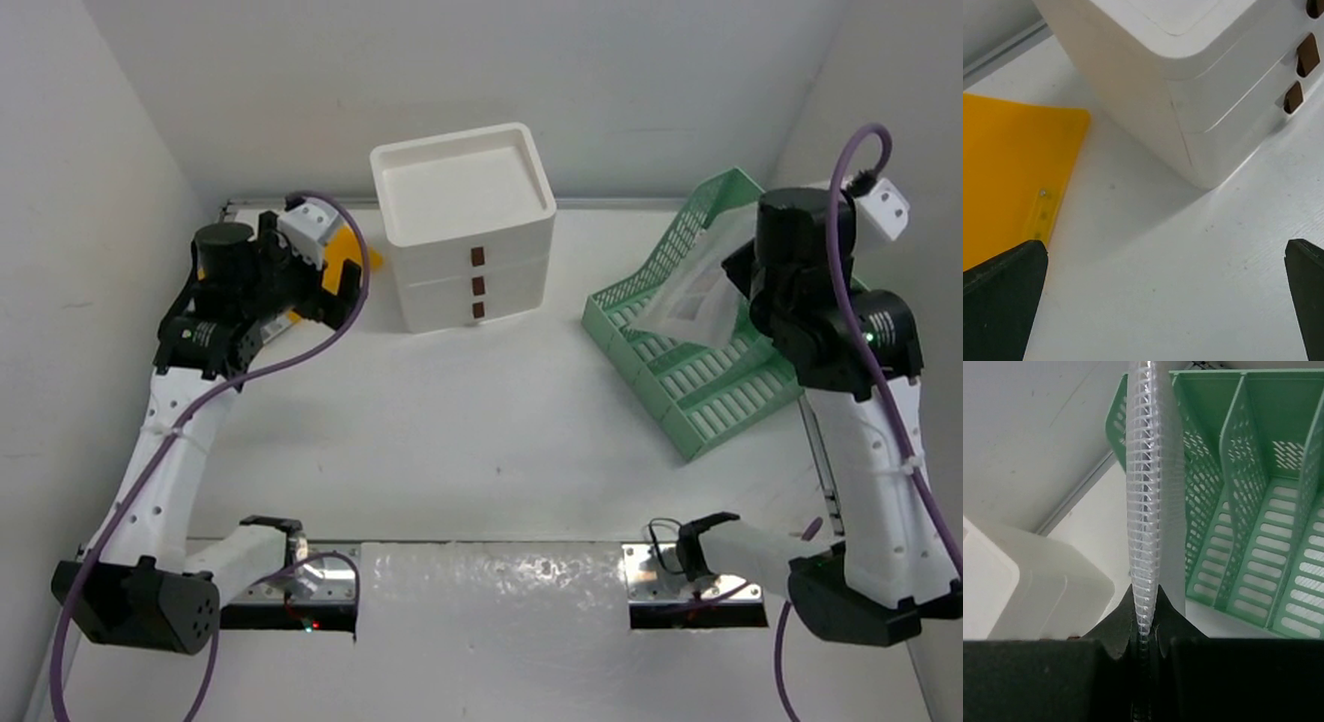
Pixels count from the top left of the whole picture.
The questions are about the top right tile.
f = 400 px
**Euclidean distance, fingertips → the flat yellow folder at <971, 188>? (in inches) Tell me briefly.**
The distance from the fingertips to the flat yellow folder at <971, 188> is 16.8 inches.

